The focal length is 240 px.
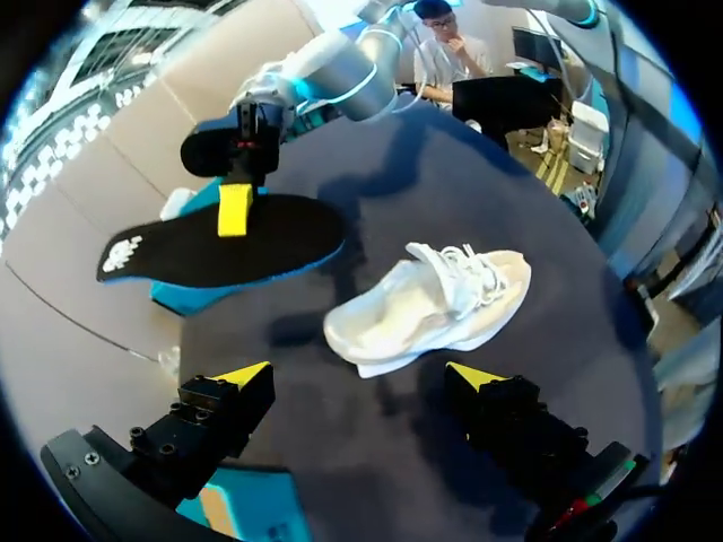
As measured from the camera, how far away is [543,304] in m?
0.279

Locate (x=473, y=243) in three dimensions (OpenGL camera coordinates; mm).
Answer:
(194, 56, -370)

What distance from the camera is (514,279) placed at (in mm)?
256

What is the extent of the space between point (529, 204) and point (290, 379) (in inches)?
21.26

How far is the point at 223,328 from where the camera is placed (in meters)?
0.475

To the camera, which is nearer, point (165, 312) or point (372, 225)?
point (372, 225)

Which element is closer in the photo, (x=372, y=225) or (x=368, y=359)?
(x=368, y=359)

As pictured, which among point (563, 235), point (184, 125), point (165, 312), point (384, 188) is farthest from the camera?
point (184, 125)

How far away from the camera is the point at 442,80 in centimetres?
97.3

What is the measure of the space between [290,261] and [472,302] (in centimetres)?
18.5

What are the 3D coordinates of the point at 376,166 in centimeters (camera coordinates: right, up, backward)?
(4.4, 27.9, -56.2)

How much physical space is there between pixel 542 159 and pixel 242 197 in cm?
211.6

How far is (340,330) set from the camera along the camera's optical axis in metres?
0.255

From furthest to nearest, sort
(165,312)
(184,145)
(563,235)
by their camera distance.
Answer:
(165,312) → (563,235) → (184,145)

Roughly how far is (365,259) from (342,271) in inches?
1.84

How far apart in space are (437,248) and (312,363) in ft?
0.924

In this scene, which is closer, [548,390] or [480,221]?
[548,390]

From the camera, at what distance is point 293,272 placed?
15.3 centimetres

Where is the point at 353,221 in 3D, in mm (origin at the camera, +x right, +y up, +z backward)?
(-13, 113, -489)

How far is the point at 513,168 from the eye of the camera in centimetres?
41.4

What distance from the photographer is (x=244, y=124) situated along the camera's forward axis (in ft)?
0.528

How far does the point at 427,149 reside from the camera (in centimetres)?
53.5

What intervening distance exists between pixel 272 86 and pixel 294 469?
55.0 centimetres
